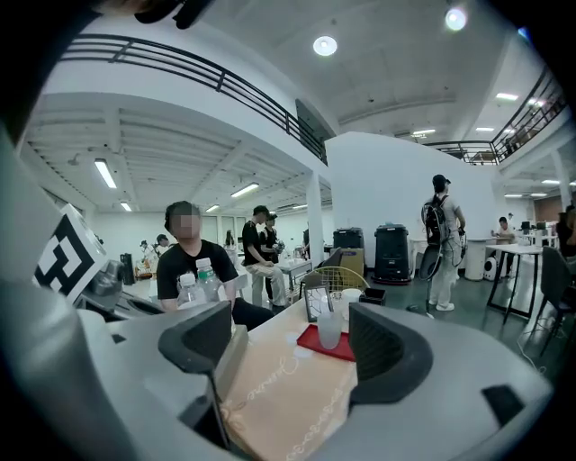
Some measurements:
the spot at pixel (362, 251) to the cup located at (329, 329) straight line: 215 centimeters
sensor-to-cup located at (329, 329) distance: 35 centimeters
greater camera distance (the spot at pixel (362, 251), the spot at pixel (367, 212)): the spot at pixel (367, 212)
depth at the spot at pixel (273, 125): 183 centimeters
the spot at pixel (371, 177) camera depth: 264 centimeters
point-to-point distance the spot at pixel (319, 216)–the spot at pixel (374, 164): 180 centimeters
